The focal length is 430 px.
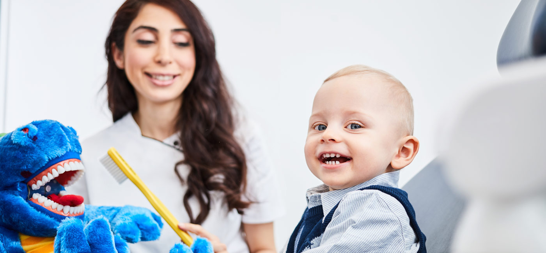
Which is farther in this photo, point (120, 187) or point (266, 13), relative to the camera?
point (266, 13)

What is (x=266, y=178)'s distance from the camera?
137 cm

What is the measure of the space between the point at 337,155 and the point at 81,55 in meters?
1.71

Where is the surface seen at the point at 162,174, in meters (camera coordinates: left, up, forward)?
(0.33, -0.14, 1.28)

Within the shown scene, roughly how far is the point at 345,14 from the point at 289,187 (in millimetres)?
848

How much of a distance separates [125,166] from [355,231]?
0.53 meters

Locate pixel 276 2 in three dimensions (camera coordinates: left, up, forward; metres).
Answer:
(-0.02, 0.59, 2.07)

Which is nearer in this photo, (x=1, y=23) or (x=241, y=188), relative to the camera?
(x=241, y=188)

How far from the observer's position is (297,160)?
207 centimetres

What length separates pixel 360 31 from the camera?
1895 mm

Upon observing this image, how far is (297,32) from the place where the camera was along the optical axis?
6.78 ft

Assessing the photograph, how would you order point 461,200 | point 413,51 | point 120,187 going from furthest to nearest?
point 413,51 → point 120,187 → point 461,200

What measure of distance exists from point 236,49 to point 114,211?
1.43 m

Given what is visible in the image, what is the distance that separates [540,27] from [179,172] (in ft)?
3.51

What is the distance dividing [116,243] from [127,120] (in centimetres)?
75

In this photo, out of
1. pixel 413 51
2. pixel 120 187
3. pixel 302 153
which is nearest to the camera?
pixel 120 187

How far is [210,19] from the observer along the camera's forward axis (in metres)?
2.11

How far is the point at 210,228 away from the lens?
1246mm

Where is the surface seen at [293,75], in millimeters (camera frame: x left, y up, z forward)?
(-101, 246, 2096)

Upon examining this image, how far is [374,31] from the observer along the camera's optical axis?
6.04 feet

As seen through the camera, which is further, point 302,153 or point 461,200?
point 302,153

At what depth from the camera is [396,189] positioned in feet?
2.23

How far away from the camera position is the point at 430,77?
1699mm
